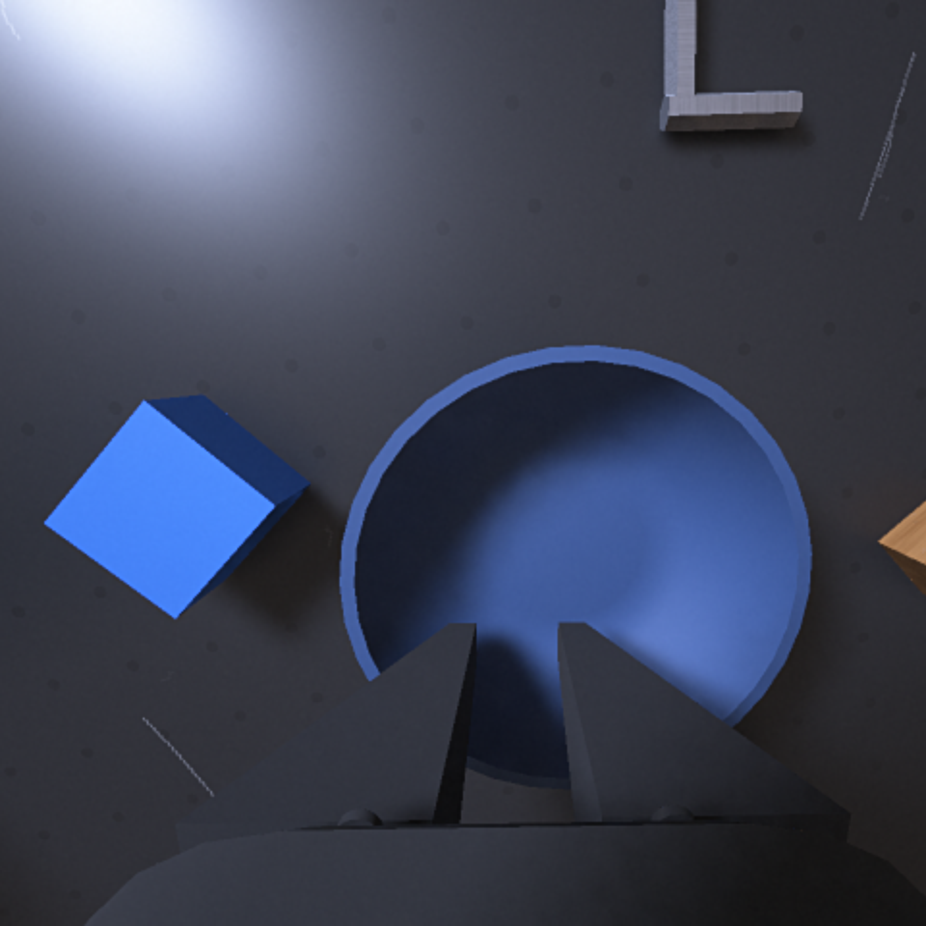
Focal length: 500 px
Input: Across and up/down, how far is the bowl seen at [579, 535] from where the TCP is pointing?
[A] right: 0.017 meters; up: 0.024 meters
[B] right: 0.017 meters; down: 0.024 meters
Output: [A]
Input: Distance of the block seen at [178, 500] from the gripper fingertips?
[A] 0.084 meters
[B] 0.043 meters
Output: [A]
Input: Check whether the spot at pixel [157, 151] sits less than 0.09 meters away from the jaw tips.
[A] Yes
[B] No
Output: [B]
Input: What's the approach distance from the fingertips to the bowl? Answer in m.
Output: 0.011 meters.
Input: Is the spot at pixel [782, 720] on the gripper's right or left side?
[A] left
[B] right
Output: [B]
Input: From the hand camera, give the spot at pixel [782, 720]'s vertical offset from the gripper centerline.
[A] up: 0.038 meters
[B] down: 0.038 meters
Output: [B]
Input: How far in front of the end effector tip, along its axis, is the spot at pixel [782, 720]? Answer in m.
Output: 0.016 meters.
